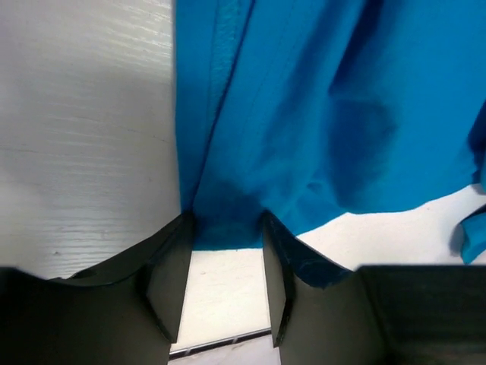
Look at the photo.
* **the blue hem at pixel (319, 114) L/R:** right
